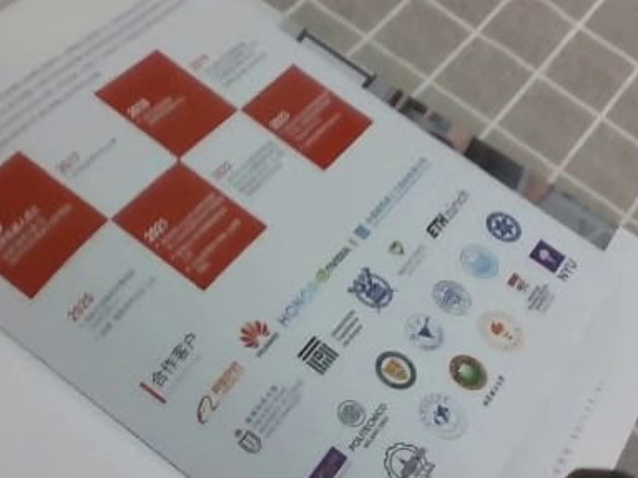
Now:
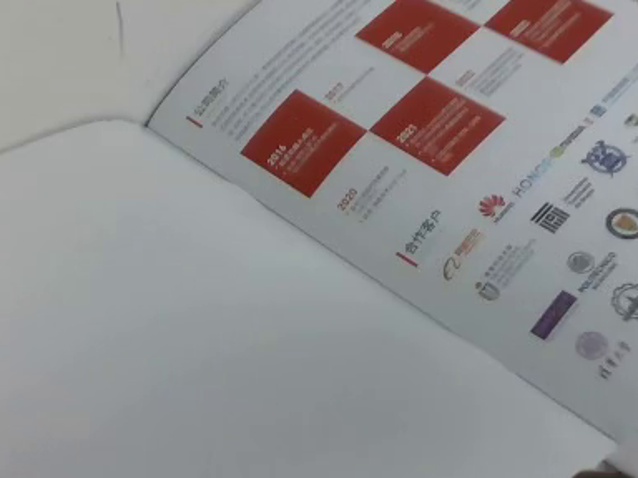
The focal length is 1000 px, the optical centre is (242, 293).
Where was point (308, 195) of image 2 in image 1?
[29, 295]
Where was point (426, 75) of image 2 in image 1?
[178, 159]
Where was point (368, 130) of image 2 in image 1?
[109, 219]
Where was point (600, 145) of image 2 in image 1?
[366, 273]
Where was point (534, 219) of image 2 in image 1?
[300, 356]
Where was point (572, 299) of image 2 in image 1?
[342, 458]
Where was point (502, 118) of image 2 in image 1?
[263, 226]
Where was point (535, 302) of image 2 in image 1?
[303, 460]
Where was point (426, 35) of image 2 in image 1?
[177, 109]
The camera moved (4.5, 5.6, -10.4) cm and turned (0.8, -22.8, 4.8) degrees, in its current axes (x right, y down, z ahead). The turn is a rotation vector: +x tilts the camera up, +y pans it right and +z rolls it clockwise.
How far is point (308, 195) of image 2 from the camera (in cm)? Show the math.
Same point in image 1: (29, 295)
Lens distortion: small
Without the rotation = (29, 295) rotated by (-0.8, 22.8, -4.8) degrees = (433, 310)
Disparity in x = 433 − 308 = 125 px
Pixels from centre = 433 − 242 = 191 px
Depth = (focal length × move right − pixels from centre × move ahead) / disparity = (1000 × 4.5 − 191 × (-10.4)) / 125 = (4500 − (-1986.4)) / 125 = 6486.4 / 125 = 51.9 cm
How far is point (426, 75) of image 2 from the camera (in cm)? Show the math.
Same point in image 1: (178, 159)
Lens distortion: small
Without the rotation = (178, 159) rotated by (-0.8, 22.8, -4.8) degrees = (577, 155)
Disparity in x = 577 − 426 = 151 px
Pixels from centre = 577 − 242 = 335 px
Depth = (focal length × move right − pixels from centre × move ahead) / disparity = (1000 × 4.5 − 335 × (-10.4)) / 151 = (4500 − (-3484)) / 151 = 7984 / 151 = 52.9 cm
